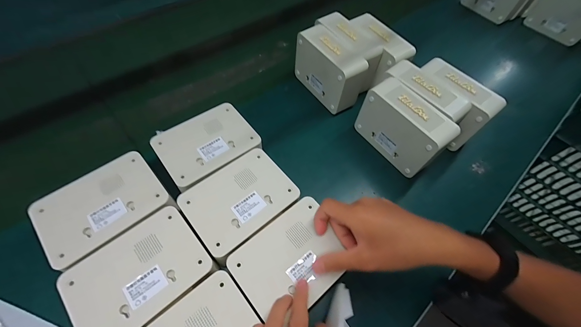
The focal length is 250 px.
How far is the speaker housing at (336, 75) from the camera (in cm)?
49.6
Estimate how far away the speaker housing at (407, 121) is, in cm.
43.4
